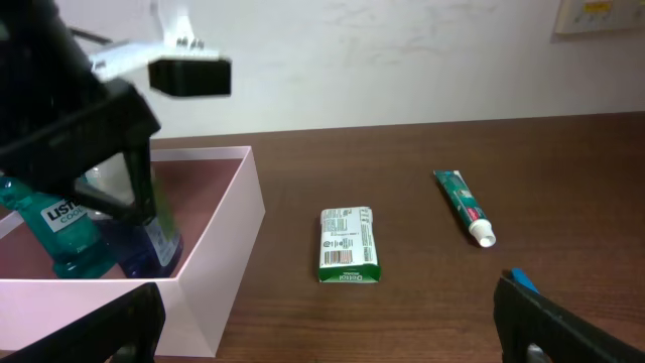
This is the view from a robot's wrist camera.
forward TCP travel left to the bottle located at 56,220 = 7.2 inches
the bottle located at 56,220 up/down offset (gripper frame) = down by 3.4 inches
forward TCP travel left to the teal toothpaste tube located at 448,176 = 12.3 inches
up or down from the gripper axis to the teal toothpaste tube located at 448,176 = down
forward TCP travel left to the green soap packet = 7.2 inches
